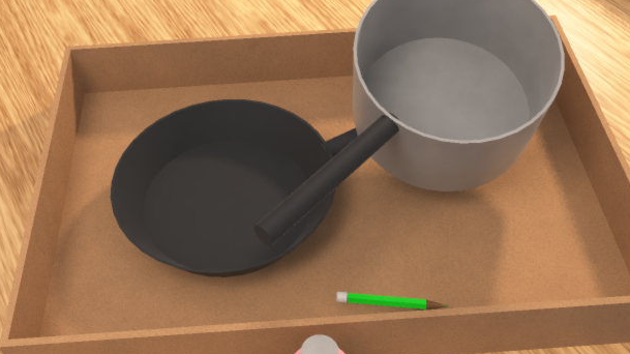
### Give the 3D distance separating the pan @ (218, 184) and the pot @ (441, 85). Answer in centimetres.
The distance from the pan @ (218, 184) to the pot @ (441, 85) is 27.2 centimetres.

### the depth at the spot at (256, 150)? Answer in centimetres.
Relative to the camera, the spot at (256, 150) sits at a depth of 86.9 centimetres.

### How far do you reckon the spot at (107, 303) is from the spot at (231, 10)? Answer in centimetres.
The Euclidean distance from the spot at (107, 303) to the spot at (231, 10) measures 48.7 centimetres.

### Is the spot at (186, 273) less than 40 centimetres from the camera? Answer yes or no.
no

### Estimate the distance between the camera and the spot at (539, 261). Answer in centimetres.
From the lens, the spot at (539, 261) is about 77.1 centimetres away.

